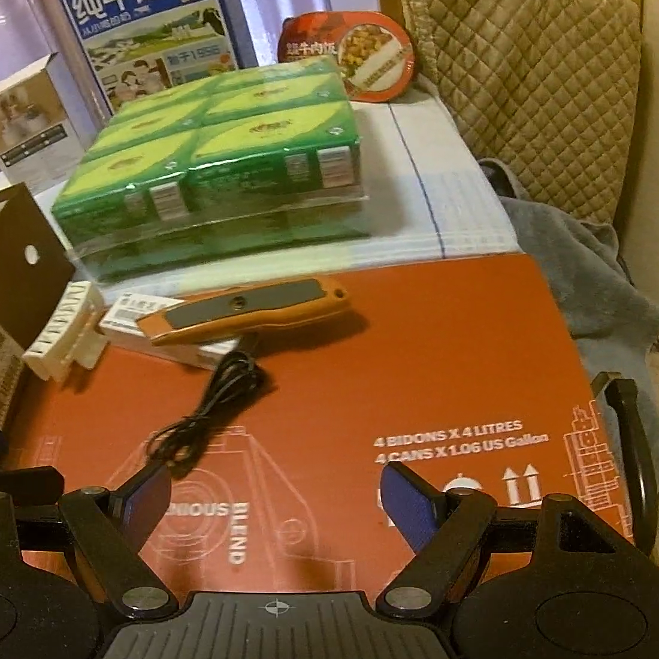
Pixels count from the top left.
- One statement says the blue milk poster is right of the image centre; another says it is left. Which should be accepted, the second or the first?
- the second
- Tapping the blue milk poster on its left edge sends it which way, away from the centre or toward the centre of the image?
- toward the centre
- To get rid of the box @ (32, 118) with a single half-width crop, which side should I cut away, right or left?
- left
